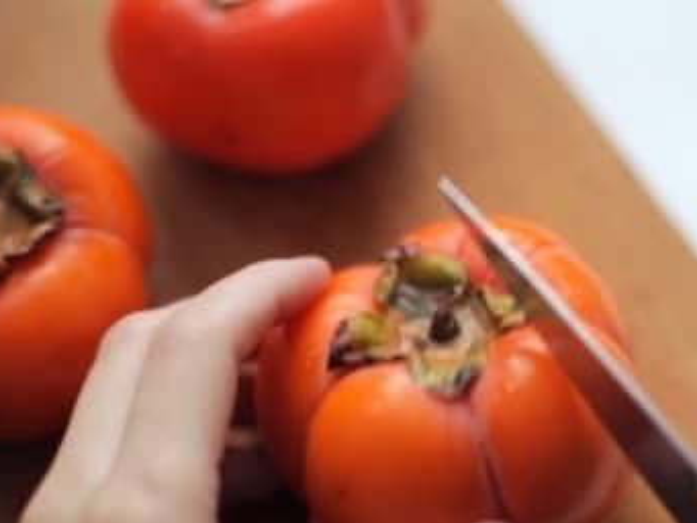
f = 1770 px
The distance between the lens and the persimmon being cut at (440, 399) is 34.5 centimetres.
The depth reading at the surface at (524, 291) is 35.2 centimetres.
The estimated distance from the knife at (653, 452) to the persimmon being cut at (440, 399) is 4.3 centimetres.
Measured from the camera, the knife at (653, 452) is 33.6 centimetres away.
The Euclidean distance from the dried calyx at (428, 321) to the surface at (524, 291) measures 2.2 centimetres.
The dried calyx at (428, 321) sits 36.0 centimetres from the camera.
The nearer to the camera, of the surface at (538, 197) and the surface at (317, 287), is the surface at (317, 287).
